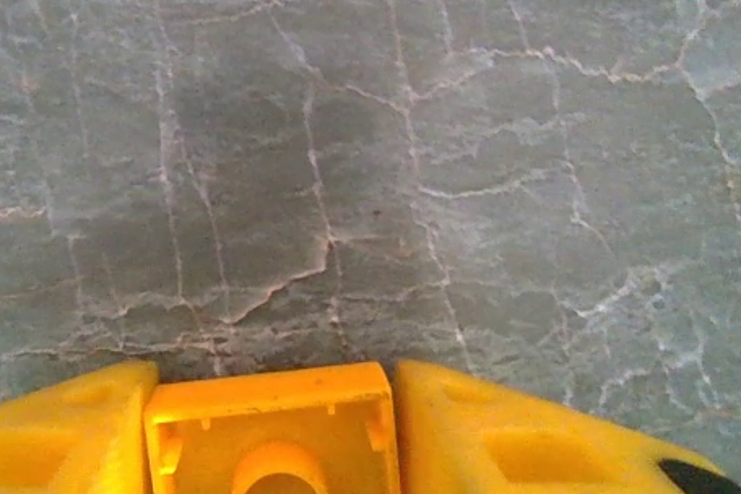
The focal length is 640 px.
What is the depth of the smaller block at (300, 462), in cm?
8.4
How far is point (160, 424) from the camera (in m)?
0.083
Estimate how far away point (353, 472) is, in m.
0.084
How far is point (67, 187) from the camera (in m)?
0.092
